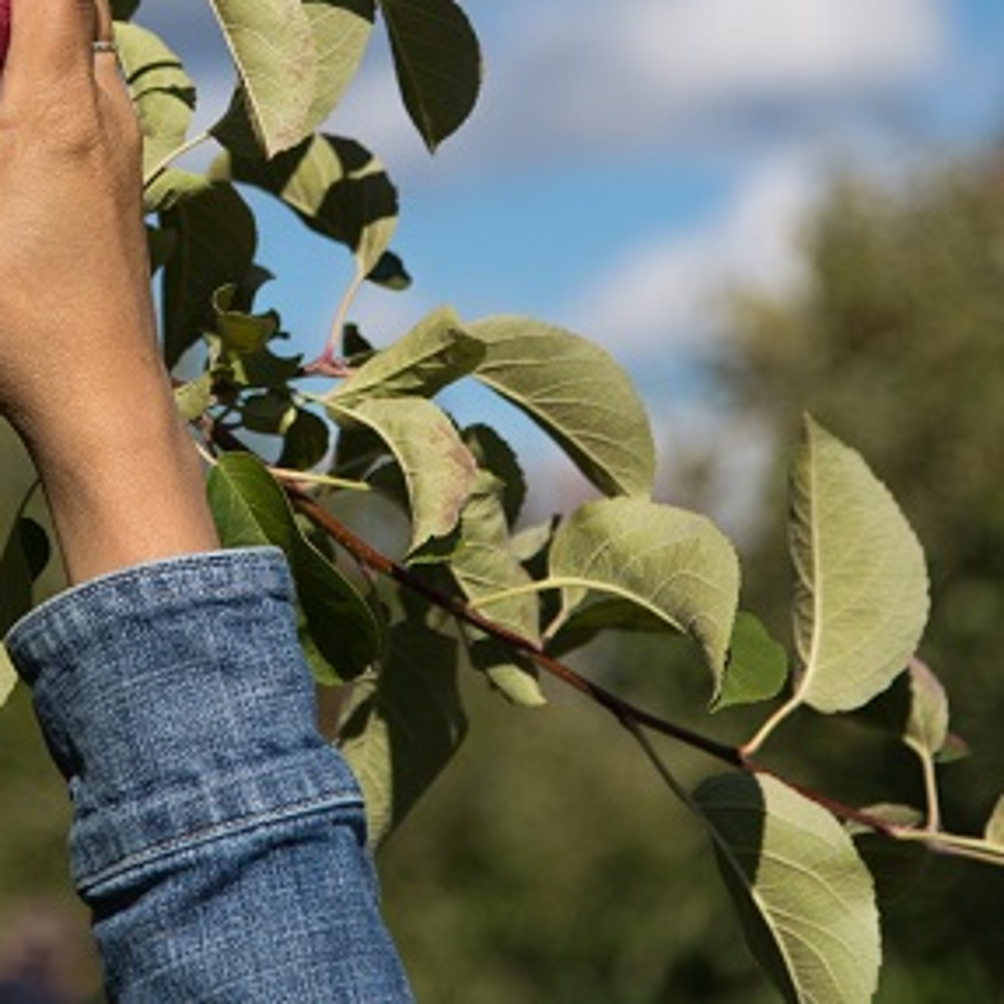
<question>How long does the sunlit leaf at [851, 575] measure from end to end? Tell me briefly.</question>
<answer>About 8.4 centimeters, I think.</answer>
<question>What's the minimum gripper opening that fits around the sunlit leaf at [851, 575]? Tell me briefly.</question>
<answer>Best guess: 3.9 centimeters.</answer>
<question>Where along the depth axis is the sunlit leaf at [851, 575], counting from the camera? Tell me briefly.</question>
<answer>It's 120.0 centimeters away.</answer>
